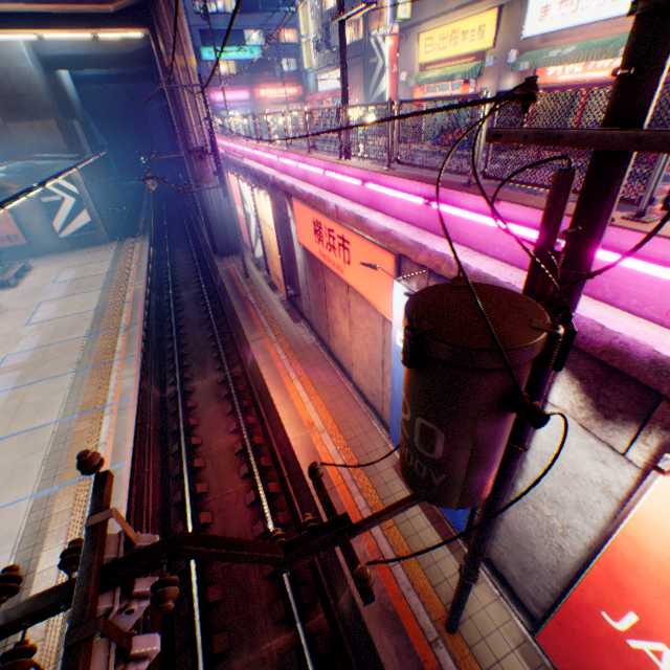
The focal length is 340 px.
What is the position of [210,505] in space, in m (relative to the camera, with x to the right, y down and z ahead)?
(-3.71, 5.09, 10.02)

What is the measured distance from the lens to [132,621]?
2.16 metres

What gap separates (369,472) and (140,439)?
7.83 m

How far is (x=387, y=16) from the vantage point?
79.0ft

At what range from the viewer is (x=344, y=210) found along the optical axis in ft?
26.6

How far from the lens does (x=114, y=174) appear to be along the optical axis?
5450 cm

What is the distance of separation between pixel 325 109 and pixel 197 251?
23.0 meters

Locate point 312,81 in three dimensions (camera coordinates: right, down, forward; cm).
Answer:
(-255, -2877, 3797)

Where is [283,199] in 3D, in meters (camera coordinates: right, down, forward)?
(-2.06, -5.39, 13.33)

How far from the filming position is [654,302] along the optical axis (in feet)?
11.0

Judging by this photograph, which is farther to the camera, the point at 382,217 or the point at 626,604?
the point at 382,217

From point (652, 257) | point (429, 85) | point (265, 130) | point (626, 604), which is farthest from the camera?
point (265, 130)

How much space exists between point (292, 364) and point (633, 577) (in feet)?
36.3

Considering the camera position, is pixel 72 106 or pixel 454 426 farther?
pixel 72 106

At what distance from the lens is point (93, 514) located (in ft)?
7.02

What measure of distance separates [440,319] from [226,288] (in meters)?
19.7

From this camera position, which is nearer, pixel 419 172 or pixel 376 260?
pixel 376 260

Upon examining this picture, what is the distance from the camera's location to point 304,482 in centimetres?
973

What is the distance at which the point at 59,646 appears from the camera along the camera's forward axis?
6.54m

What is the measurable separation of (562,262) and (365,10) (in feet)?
30.2

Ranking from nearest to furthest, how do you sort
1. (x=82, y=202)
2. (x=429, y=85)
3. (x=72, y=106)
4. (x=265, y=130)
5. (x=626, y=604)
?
(x=626, y=604)
(x=429, y=85)
(x=82, y=202)
(x=72, y=106)
(x=265, y=130)

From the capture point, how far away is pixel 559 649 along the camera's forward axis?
185 inches

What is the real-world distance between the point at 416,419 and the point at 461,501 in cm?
85
